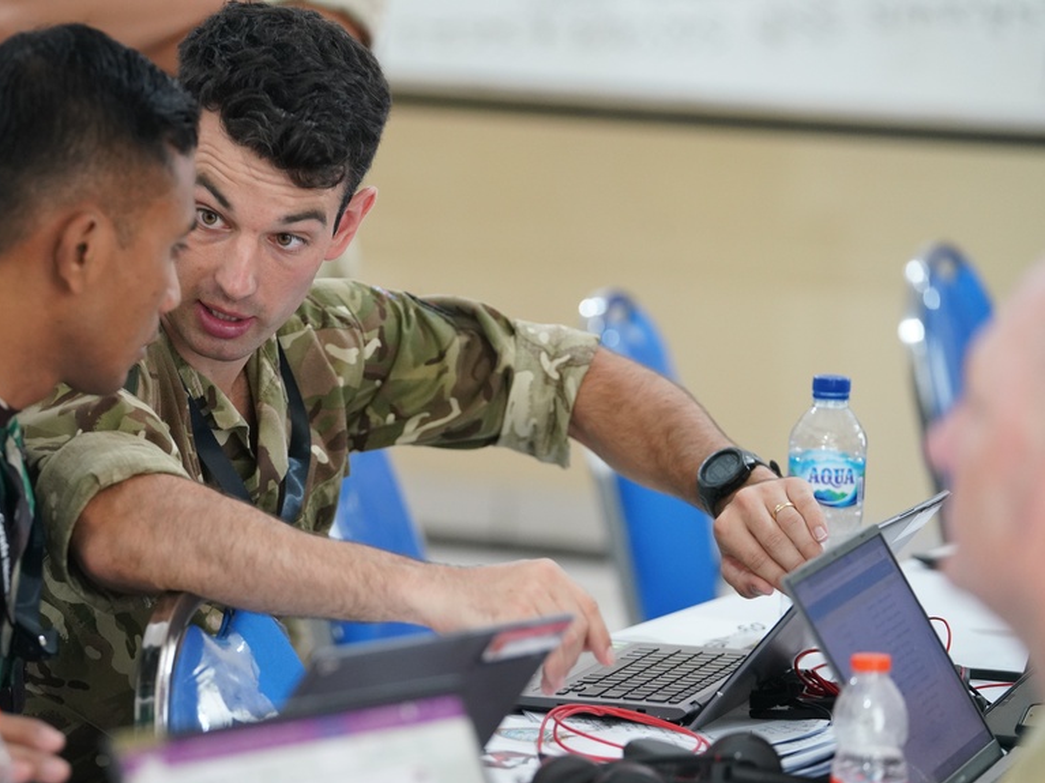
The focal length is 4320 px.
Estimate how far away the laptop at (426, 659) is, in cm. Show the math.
Opposite edges: (280, 712), (533, 677)
Physical span ≈ 19.1 cm
Span in the image = √((533 − 280)² + (712 − 677)²) = 255 px
Depth = focal length × physical span / span in the image = 4320 × 19.1 / 255 = 323.6 cm
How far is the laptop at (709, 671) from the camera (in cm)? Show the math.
Opposite edges: (518, 706), (938, 510)
Physical span ≈ 41.4 cm
Span in the image = √((938 − 518)² + (706 − 510)²) = 463 px
Depth = focal length × physical span / span in the image = 4320 × 41.4 / 463 = 386.3 cm
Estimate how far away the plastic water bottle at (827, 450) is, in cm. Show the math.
Opposite edges: (827, 374), (827, 547)
Physical span ≈ 17.4 cm
Span in the image = 547 − 374 = 173 px
Depth = focal length × physical span / span in the image = 4320 × 17.4 / 173 = 434.5 cm
